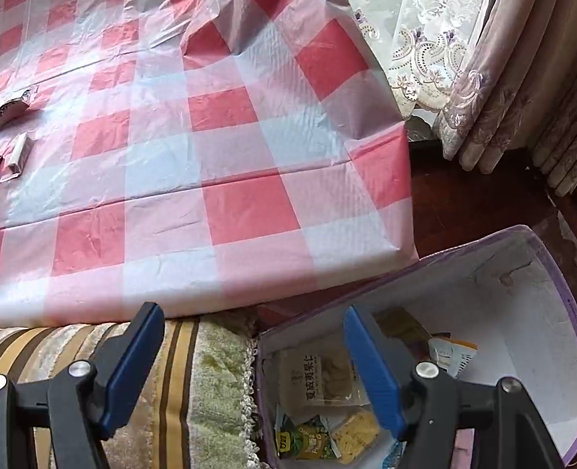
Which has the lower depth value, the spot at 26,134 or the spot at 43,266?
The spot at 43,266, I think.

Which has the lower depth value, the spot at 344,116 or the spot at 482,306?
The spot at 344,116, I think.

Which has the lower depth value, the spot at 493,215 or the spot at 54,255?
The spot at 54,255, I think.

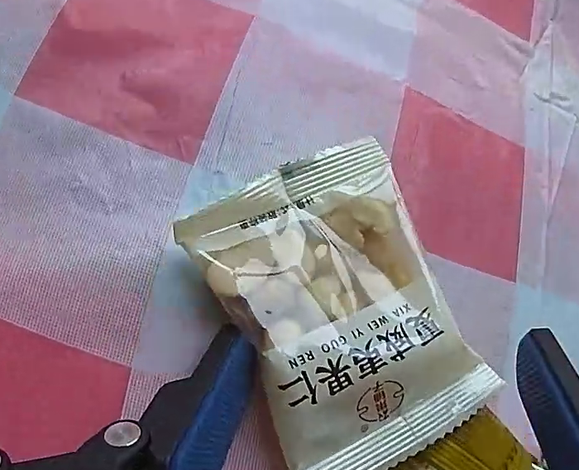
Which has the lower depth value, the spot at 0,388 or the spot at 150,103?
The spot at 0,388, I think.

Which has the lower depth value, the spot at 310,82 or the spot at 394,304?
The spot at 394,304, I think.

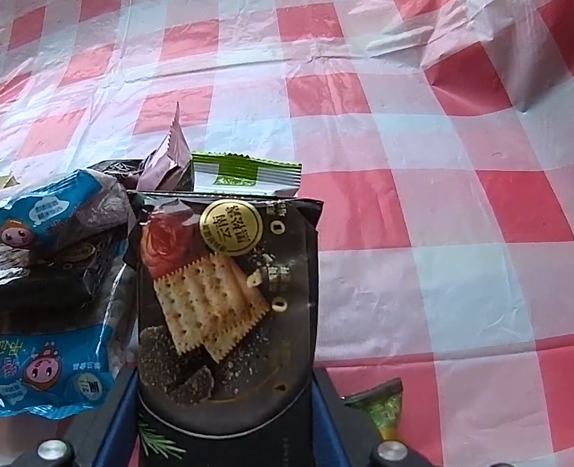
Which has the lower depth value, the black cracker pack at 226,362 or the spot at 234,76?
The black cracker pack at 226,362, I think.

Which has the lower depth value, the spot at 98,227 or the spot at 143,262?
The spot at 143,262, I think.

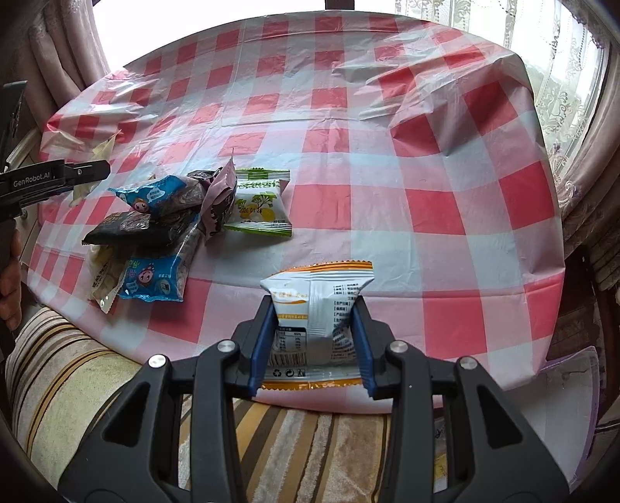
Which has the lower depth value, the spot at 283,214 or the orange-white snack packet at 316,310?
The orange-white snack packet at 316,310, I think.

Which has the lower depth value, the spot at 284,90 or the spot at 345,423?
The spot at 345,423, I think.

